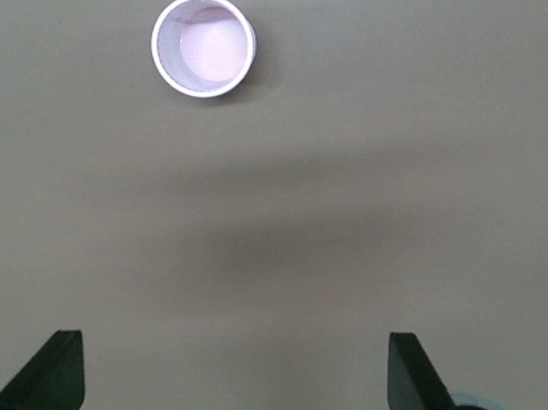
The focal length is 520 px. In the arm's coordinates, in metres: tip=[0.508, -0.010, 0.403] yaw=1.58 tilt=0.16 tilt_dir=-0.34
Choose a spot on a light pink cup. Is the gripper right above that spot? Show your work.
Light pink cup: pixel (205, 43)
Spot straight below the gripper: (280, 118)
Gap right in the image ≈ -0.078 m
Gap up in the image ≈ 0.081 m
Image right, in the arm's axes = (cos(yaw), sin(yaw)) = (cos(1.58), sin(1.58)) = (-0.009, 1.000)
Image up, in the arm's axes = (-sin(yaw), cos(yaw)) = (-1.000, -0.009)
Move = gap right × image right + gap up × image up = -0.078 × (-0.009, 1.000) + 0.081 × (-1.000, -0.009) = (-0.080, -0.079) m
New position = tip + move = (0.508, -0.010) + (-0.080, -0.079) = (0.428, -0.089) m
Distance to move = √((-0.080)² + (-0.079)²) = 0.112 m
Lined up (within 0.02 m)? 0.112 ≥ 0.02, so no
